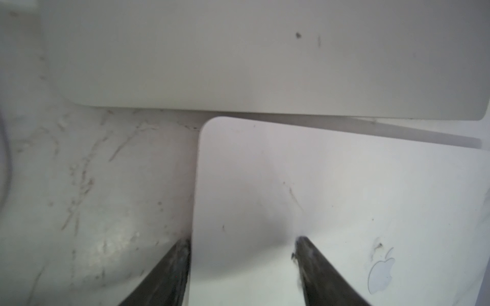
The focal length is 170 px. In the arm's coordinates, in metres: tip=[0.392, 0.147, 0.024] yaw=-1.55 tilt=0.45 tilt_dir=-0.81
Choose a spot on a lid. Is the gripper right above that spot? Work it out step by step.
Lid: pixel (291, 185)
Where the gripper would land: (242, 247)
Offset right in the picture: about 0.029 m
Offset up in the picture: about 0.031 m
Picture right, in the arm's axes = (cos(yaw), sin(yaw)) = (cos(-1.55), sin(-1.55)) = (0.021, -1.000)
Picture up, in the arm's axes = (-sin(yaw), cos(yaw)) = (1.000, 0.021)
Move = offset right * picture right + offset up * picture up = 0.029 * (0.021, -1.000) + 0.031 * (1.000, 0.021) = (0.032, -0.028) m
Goal = tip + move = (0.392, 0.147) + (0.032, -0.028) = (0.424, 0.119) m
Distance to move = sqrt(0.032^2 + (-0.028)^2) = 0.043 m
Lined up (within 0.02 m)? 0.043 >= 0.02, so no
